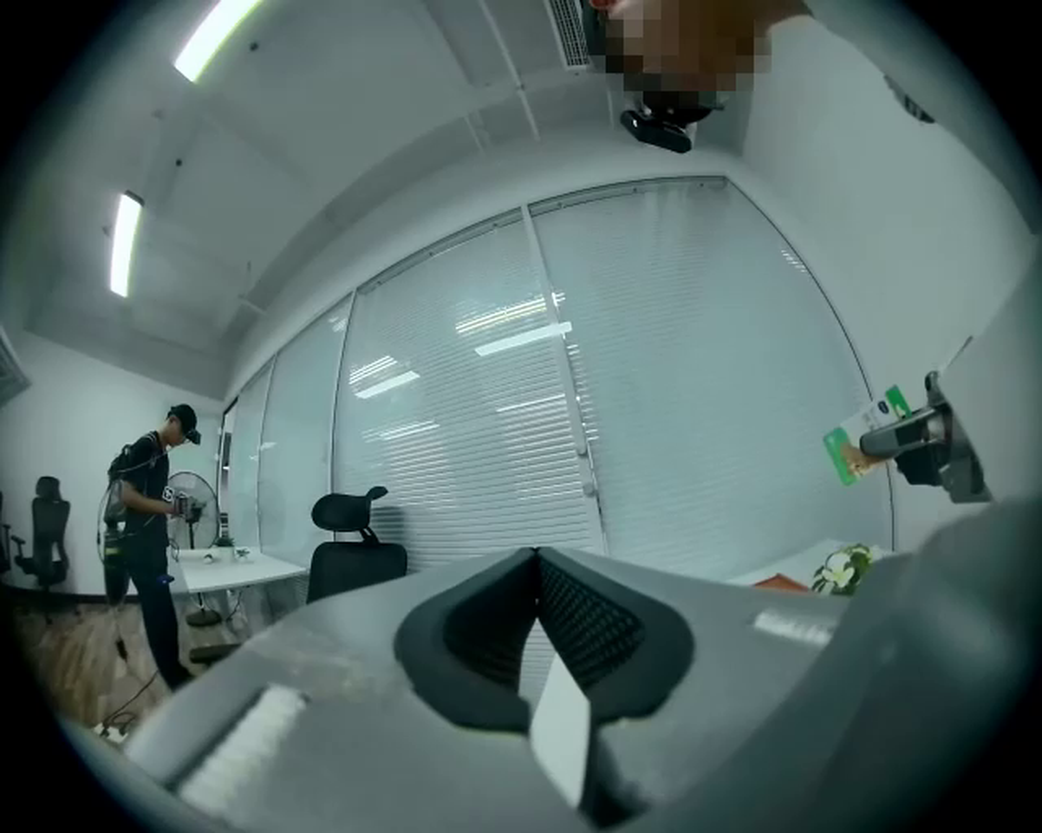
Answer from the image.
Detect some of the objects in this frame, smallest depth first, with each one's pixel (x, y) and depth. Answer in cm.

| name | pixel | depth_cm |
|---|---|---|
| black office chair | [336, 566] | 64.0 |
| white window blind | [450, 401] | 82.7 |

